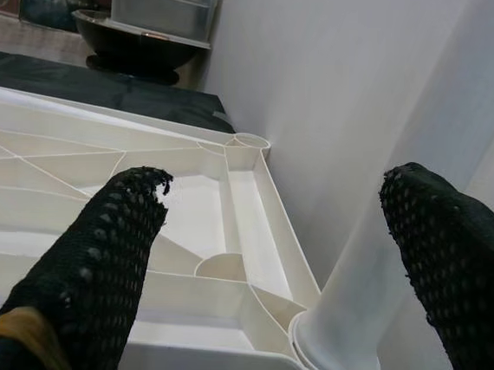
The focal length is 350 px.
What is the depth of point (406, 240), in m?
0.09
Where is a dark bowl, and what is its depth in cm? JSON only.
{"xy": [115, 41], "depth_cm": 89.0}
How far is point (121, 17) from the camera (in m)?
0.86
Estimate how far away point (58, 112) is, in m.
0.42
